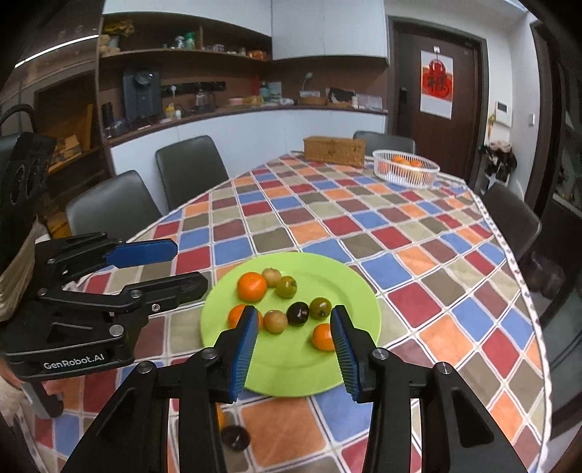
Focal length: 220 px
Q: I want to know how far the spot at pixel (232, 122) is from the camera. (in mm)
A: About 1246 millimeters.
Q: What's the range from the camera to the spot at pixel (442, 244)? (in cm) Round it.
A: About 40 centimeters.
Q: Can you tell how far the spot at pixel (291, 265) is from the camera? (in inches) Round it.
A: About 13 inches.
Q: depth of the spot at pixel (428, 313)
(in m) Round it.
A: About 0.26 meters.
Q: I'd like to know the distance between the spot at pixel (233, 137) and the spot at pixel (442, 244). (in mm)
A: About 1359 millimeters.
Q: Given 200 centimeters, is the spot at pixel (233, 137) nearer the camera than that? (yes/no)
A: Yes.
